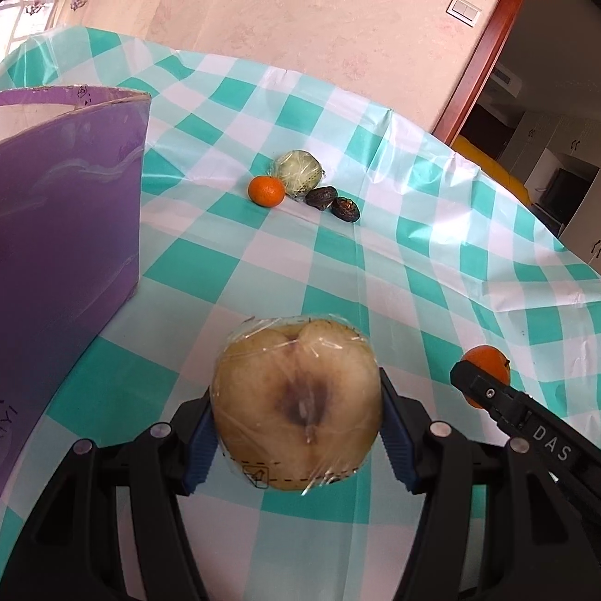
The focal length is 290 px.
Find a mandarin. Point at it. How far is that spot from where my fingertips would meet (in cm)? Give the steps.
Where the fingertips would meet: at (301, 378), depth ≈ 13.1 cm
Mandarin: at (266, 191), depth ≈ 28.8 cm
Forward = object depth − fingertip depth = 28.8 − 13.1 = 15.7 cm
Right of the fingertips ≈ -3.8 cm
Down from the fingertips ≈ -15.6 cm
Distance = √(forward² + right² + down²) = √(15.7² + (-3.8)² + (-15.6)²) = 22.5 cm
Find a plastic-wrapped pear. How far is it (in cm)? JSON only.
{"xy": [296, 407], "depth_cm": 8.5}
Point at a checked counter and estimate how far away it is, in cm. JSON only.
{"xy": [349, 277], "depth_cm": 26.2}
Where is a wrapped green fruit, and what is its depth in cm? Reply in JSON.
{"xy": [299, 173], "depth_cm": 33.4}
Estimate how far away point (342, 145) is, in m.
0.371
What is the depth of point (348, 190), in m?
0.388
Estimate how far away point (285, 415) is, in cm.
8.3
